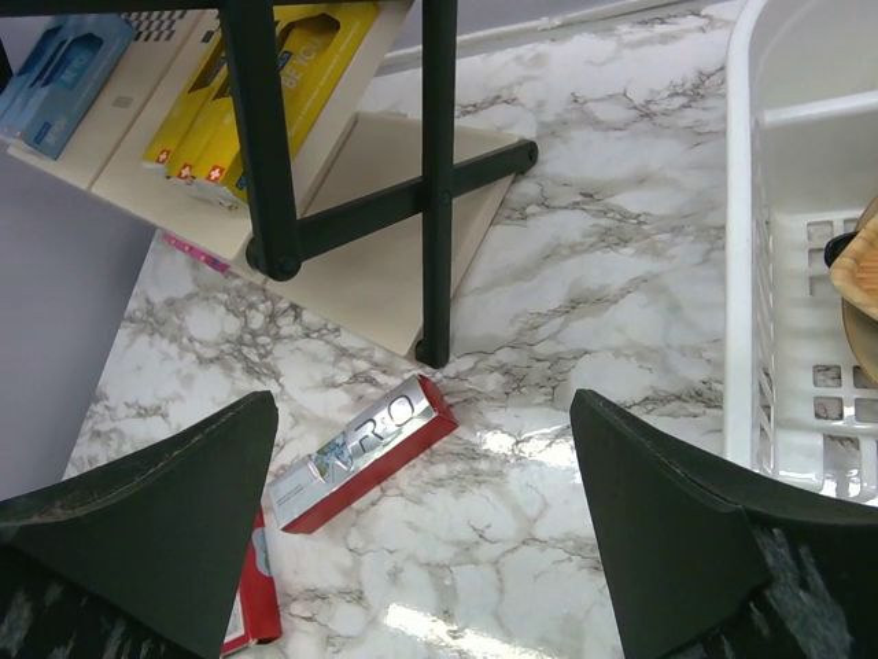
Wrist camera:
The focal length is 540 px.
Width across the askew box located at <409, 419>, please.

approximately 2.3 inches

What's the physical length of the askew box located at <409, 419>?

approximately 7.4 inches

